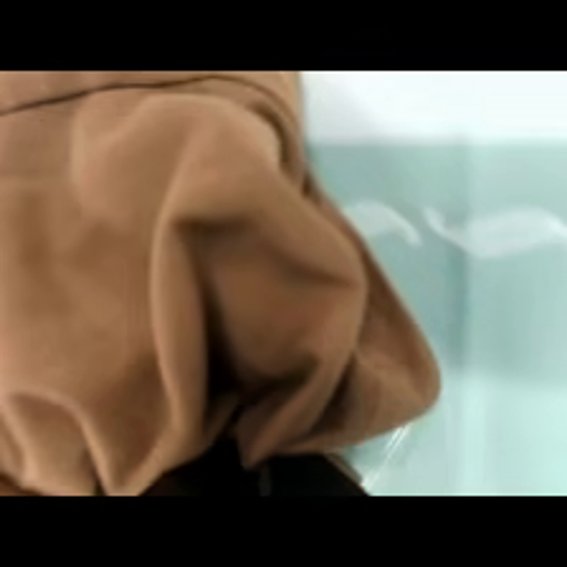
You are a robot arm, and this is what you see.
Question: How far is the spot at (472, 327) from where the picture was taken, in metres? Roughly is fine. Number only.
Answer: 0.15

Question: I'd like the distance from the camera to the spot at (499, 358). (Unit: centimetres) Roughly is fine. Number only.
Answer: 15

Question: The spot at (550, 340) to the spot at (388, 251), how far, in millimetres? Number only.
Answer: 44

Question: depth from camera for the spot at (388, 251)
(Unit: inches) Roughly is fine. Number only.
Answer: 6

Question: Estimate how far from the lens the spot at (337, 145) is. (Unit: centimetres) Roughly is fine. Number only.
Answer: 15

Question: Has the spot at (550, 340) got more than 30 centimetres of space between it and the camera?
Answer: No

